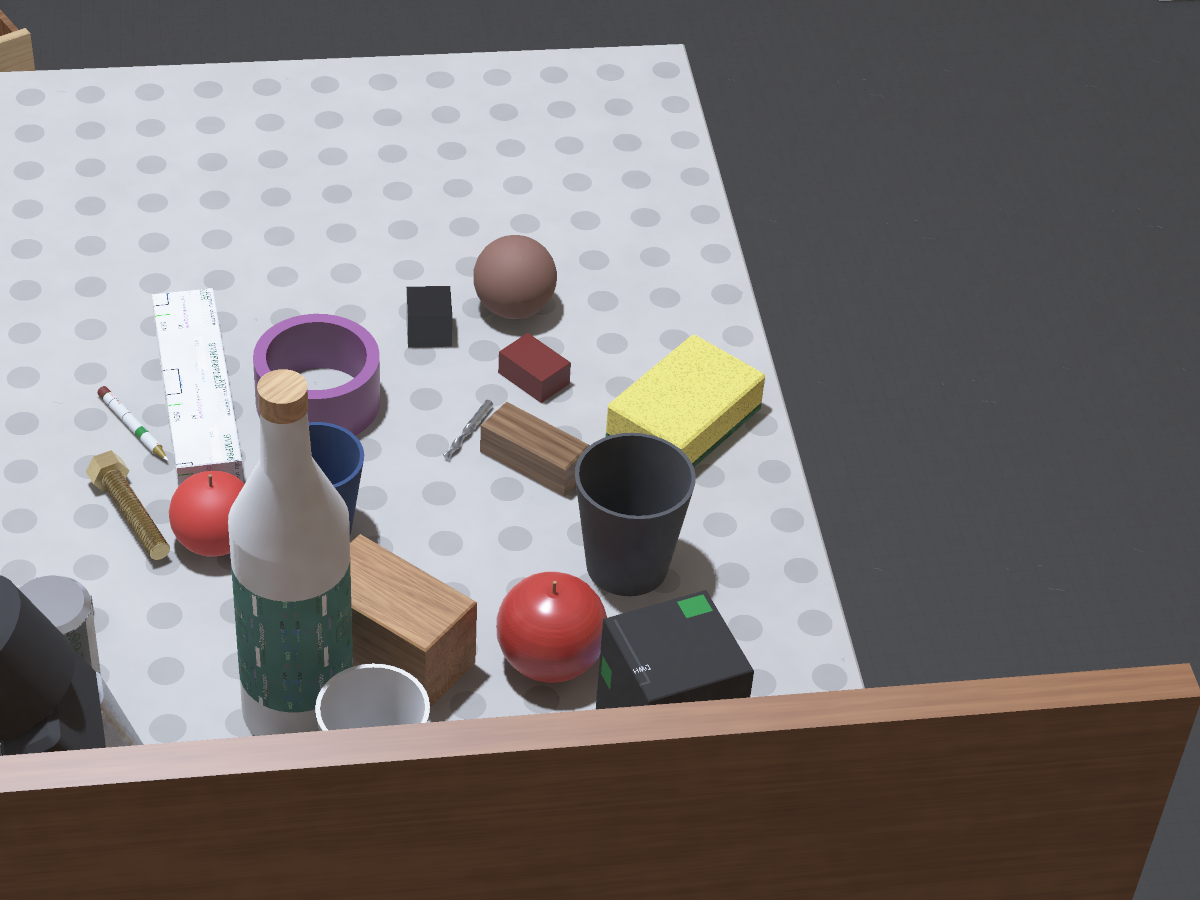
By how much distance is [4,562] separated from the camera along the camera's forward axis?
5.898ft

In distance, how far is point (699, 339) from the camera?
195.1cm

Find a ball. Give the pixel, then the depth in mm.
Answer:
[515, 277], 1964 mm

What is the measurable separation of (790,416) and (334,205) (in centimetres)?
112.0

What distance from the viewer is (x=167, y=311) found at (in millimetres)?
1938

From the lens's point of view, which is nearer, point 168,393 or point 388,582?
point 388,582

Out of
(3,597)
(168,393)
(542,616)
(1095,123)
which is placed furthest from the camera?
(1095,123)

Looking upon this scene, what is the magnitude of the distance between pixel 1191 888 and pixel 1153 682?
61.41 inches

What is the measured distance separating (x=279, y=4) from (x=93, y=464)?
6.391 ft

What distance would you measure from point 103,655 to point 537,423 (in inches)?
14.46

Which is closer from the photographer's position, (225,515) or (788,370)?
(225,515)

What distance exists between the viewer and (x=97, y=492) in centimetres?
185.1

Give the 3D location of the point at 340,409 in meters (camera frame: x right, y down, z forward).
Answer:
(-0.194, -0.030, 1.879)

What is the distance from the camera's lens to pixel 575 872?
46.52 inches

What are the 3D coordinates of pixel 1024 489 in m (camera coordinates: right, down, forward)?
(0.514, 0.048, 3.041)

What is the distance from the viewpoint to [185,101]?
2190mm

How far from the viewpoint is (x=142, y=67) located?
2.22m

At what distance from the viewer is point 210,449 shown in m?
1.83
